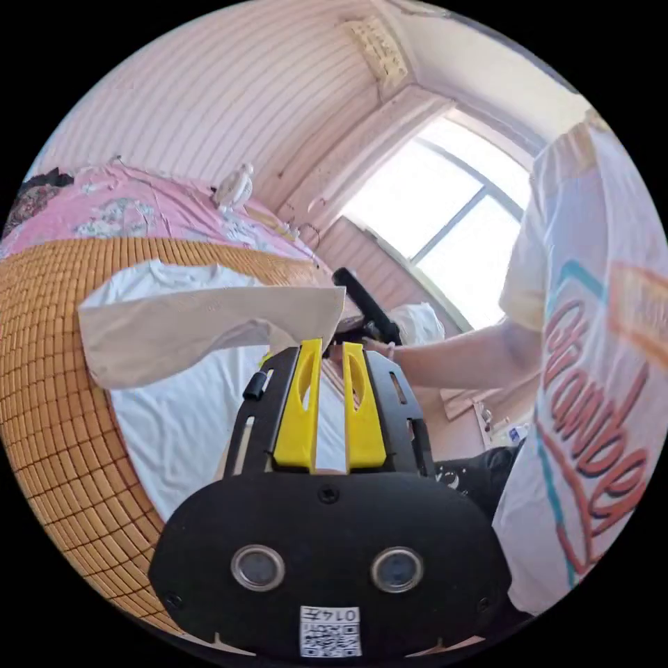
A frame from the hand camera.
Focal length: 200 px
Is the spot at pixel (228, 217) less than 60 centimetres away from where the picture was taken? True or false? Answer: False
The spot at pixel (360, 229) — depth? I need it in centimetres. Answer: Around 165.4 centimetres
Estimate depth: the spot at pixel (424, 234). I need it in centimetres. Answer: Around 156.5 centimetres
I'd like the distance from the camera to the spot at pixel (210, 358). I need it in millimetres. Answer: Around 340 millimetres
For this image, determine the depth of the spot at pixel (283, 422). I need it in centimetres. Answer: Around 7.2 centimetres
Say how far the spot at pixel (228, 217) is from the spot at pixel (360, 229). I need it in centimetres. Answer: Around 120.2 centimetres
